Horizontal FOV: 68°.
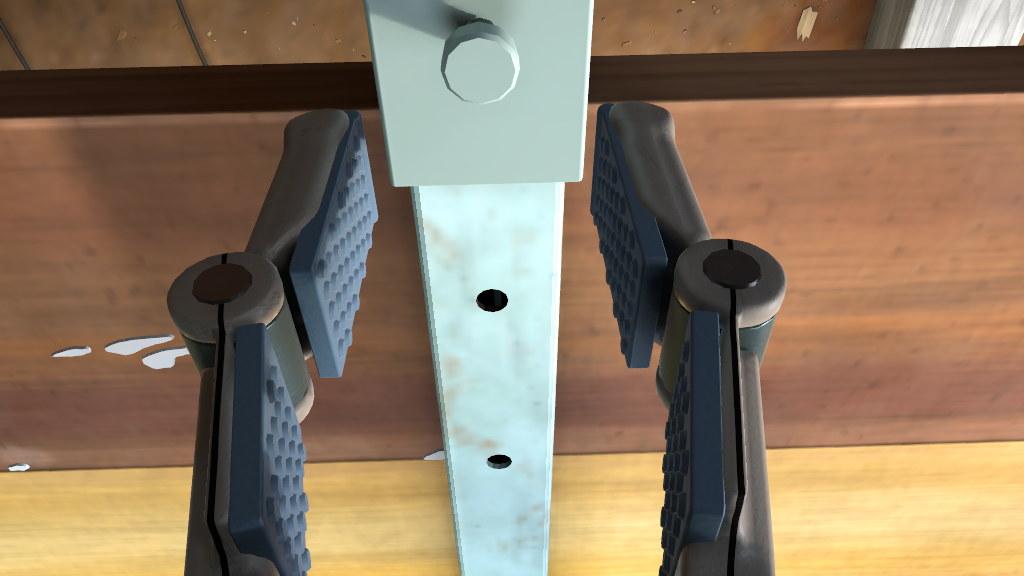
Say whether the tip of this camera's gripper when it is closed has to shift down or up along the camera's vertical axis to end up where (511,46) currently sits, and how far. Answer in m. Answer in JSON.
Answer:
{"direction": "up", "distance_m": 0.039}

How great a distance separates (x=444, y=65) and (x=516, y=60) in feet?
0.053

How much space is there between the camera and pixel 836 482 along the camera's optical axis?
42.5cm

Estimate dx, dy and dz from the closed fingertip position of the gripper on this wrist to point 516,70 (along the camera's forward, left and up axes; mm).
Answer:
(36, -6, 34)

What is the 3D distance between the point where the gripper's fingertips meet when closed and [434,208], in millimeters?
92

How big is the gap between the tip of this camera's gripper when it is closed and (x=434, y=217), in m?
0.094

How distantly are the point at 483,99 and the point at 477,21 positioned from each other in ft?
0.066

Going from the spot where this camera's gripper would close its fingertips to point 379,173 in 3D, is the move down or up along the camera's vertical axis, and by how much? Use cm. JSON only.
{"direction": "up", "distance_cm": 2.7}

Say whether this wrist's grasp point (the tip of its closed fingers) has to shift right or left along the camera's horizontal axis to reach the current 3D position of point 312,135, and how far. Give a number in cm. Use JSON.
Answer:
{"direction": "left", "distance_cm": 2.9}

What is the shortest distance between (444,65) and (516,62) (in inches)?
0.64

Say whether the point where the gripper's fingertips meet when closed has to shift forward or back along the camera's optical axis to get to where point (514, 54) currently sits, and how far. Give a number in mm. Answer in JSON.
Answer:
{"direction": "forward", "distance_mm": 34}

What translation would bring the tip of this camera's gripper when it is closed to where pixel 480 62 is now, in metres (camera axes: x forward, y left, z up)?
(0.034, 0.002, 0.036)

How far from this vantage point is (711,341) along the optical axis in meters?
0.094

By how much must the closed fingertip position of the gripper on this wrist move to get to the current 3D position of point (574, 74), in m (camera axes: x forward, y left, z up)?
(0.057, -0.021, 0.039)

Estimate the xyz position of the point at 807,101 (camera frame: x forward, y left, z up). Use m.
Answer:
(0.258, -0.101, 0.064)

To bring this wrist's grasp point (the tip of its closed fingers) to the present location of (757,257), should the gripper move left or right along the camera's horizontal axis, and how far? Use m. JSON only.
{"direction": "right", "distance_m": 0.039}

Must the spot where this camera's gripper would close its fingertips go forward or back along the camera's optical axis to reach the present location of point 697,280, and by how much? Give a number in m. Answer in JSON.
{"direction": "back", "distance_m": 0.035}

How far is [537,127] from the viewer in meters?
0.202

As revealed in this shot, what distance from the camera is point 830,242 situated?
0.303 m

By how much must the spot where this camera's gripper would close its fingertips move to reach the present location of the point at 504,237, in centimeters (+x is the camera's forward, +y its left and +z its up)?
(9.9, -0.3, 0.1)
